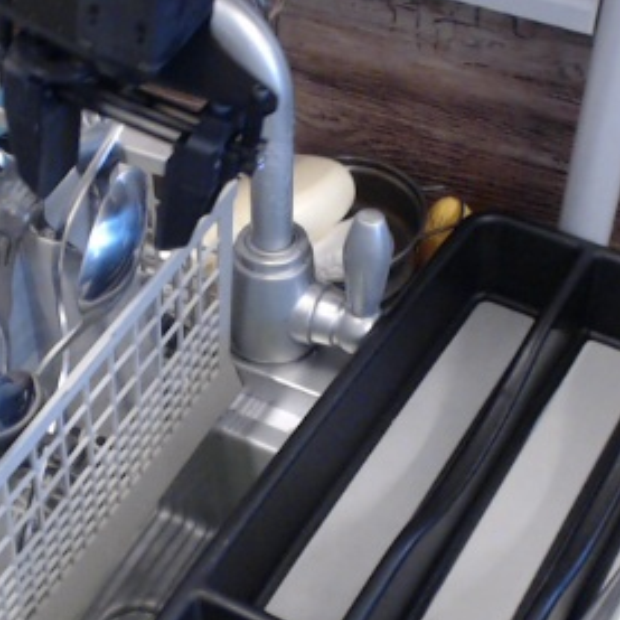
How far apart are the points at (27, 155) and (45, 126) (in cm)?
1.2
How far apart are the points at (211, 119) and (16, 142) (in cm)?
7.4
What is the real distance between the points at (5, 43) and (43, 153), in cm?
3.9
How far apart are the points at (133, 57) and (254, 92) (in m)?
0.039
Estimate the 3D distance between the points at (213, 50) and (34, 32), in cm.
6.1
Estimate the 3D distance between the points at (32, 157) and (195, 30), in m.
0.072
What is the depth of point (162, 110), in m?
0.444
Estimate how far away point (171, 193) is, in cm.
45.0
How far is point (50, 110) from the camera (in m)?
0.462
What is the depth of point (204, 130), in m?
0.434
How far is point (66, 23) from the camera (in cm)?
43.7
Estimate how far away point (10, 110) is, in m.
0.455
